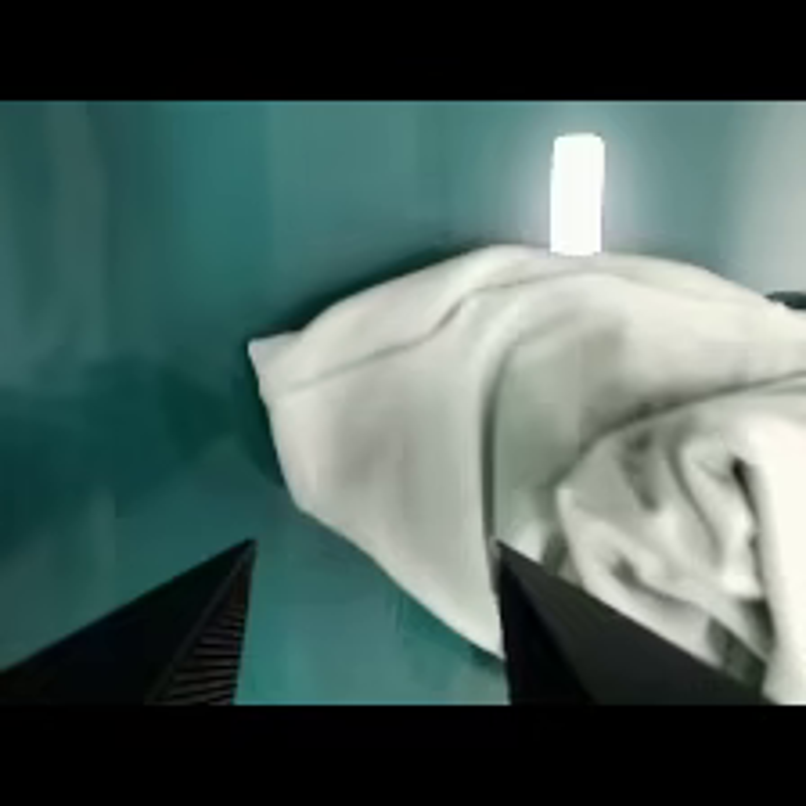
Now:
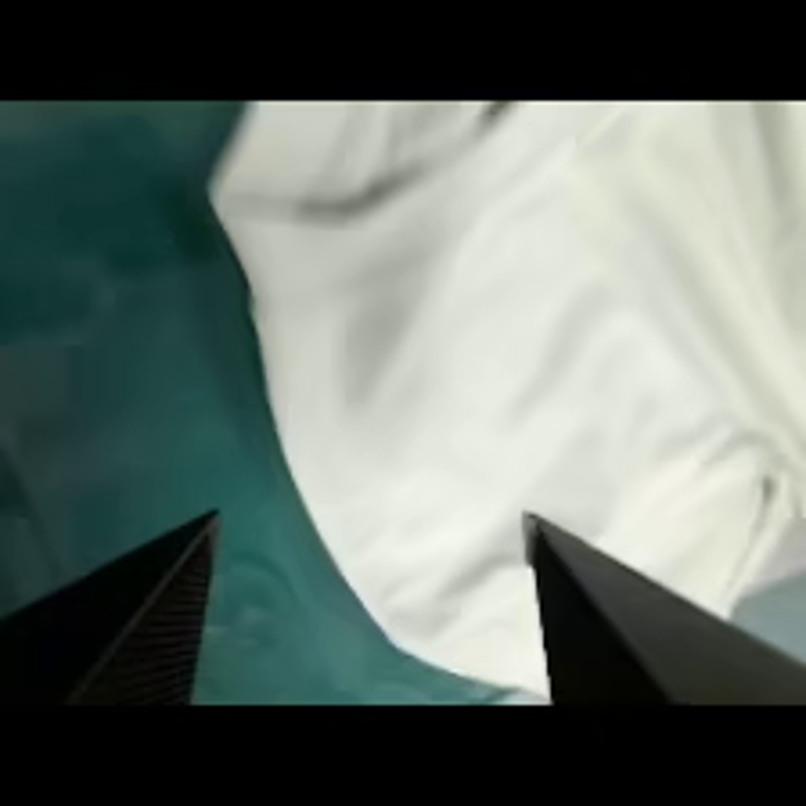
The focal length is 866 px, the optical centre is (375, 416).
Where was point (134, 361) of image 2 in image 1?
out of view
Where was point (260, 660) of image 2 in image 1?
out of view
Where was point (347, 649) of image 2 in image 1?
out of view
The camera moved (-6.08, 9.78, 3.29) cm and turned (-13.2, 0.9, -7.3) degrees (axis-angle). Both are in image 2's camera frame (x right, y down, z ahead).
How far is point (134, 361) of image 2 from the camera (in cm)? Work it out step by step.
In image 1: out of view, so can't triangulate
Depth ≈ 22.9 cm
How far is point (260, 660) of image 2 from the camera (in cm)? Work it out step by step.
In image 1: out of view, so can't triangulate
Depth ≈ 29.7 cm
